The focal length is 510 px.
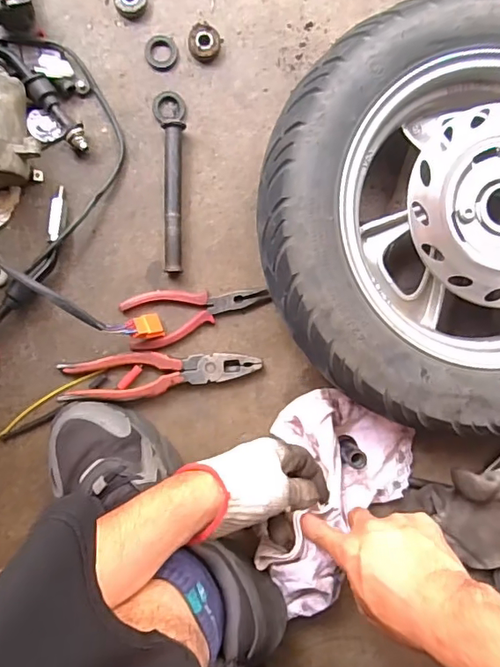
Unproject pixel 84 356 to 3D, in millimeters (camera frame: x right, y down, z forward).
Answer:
(-165, 23, 502)

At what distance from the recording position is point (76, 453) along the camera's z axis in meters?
0.458

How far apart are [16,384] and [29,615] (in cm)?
37.3

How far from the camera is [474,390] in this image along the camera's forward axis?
43.0 centimetres

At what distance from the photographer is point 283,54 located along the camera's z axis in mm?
513

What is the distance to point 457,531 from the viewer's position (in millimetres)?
520

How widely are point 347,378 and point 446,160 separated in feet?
0.651

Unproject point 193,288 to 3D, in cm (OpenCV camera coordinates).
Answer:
(-5.7, -4.6, 50.8)

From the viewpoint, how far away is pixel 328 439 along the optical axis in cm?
48.4

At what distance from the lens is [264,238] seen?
437mm

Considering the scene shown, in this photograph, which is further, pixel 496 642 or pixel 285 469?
pixel 285 469

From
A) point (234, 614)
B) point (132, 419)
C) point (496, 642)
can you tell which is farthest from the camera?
point (132, 419)

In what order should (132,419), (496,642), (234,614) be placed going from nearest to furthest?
(496,642) → (234,614) → (132,419)

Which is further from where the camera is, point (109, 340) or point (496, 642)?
point (109, 340)

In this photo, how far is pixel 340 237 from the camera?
1.393 ft

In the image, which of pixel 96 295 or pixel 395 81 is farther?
pixel 96 295

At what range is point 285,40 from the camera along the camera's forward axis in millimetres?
514

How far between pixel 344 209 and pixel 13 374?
0.351 m

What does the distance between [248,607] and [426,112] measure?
464 millimetres

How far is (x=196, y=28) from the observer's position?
1.617ft

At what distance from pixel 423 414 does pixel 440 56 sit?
0.306 metres

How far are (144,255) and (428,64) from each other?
30.7 centimetres

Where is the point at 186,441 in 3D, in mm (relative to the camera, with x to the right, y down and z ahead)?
(-65, 109, 513)
